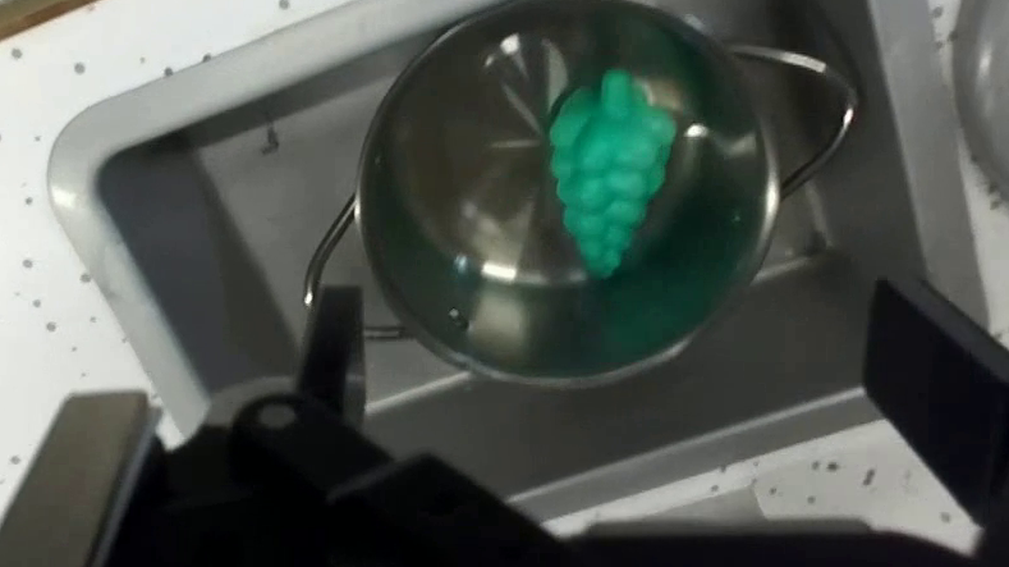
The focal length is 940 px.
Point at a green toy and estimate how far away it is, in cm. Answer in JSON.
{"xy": [611, 164], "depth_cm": 28.7}
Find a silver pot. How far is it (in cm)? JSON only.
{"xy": [458, 120], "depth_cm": 30.0}
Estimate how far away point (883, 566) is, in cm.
9.2
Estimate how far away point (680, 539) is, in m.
0.097
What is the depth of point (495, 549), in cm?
8.5
